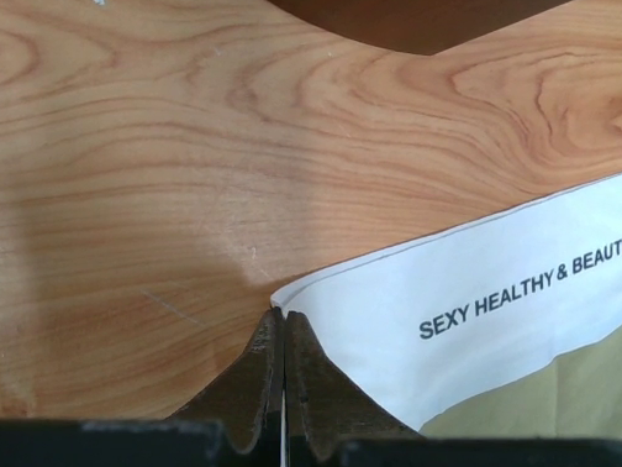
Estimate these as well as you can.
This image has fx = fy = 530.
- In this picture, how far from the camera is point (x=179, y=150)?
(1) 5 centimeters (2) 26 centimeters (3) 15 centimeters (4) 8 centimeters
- (3)
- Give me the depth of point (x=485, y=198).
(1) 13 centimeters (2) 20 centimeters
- (2)
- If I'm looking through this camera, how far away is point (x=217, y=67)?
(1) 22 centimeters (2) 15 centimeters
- (2)
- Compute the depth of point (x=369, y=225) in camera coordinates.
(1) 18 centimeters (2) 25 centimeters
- (1)
